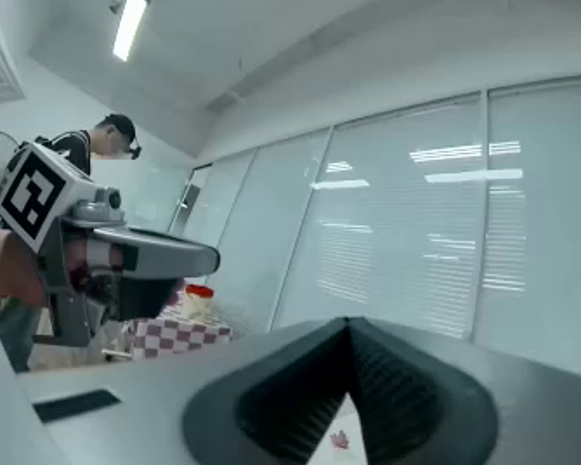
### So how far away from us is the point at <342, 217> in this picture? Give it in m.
1.43 m

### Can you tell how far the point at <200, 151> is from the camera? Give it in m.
3.89 m

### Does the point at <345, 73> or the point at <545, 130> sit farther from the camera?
The point at <345, 73>

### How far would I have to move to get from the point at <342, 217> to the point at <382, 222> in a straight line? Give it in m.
0.26 m

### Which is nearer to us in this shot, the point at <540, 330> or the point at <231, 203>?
The point at <540, 330>

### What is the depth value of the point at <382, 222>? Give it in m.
1.23 m

